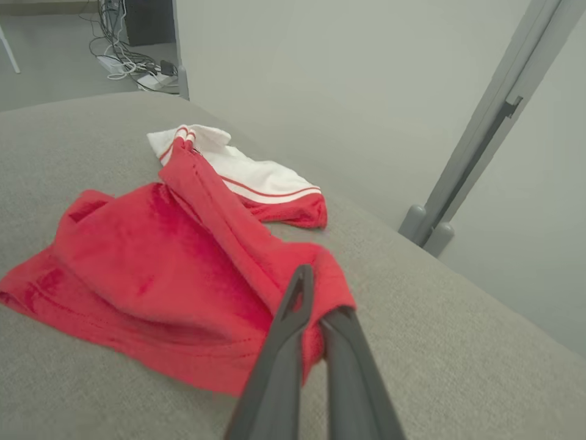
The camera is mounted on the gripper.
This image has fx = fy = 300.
**From the camera's point of view, which is nearer: the spot at pixel 450,135 or the spot at pixel 36,241? Use a full sentence.**
Between the spot at pixel 450,135 and the spot at pixel 36,241, the one more in the foreground is the spot at pixel 36,241.

**If I'm looking through this camera, how far away is the spot at pixel 524,342? Give it in m. Use a full sentence.**
The depth at the spot at pixel 524,342 is 0.279 m.

**what is distance of the spot at pixel 403,88 to the camera
Give it in m. Use a full sentence.**
The photo places the spot at pixel 403,88 at a depth of 0.589 m.

**Depth of the spot at pixel 166,219 from the viewer? Give it in m. Use a full sentence.**
From where the picture was taken, the spot at pixel 166,219 is about 0.256 m away.

**Assess if the spot at pixel 216,322 is at a larger distance from the camera than the spot at pixel 273,221. Answer yes or no.**
no

**Please estimate how far the spot at pixel 36,241 lies from the spot at pixel 216,322. Give it in m. Use a full sentence.**
The spot at pixel 216,322 lies at a distance from the spot at pixel 36,241 of about 0.213 m.

**Please give distance of the spot at pixel 403,88 from the spot at pixel 450,135. Give it in m. Reply in plain English.**
Straight-line distance, the spot at pixel 403,88 to the spot at pixel 450,135: 0.129 m.

